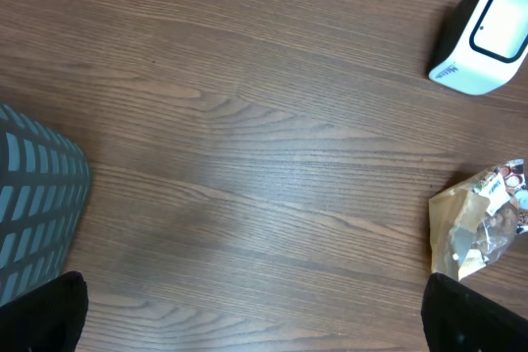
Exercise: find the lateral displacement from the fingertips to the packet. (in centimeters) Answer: right by 30.3 cm
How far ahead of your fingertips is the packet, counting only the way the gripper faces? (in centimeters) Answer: 28.3 cm
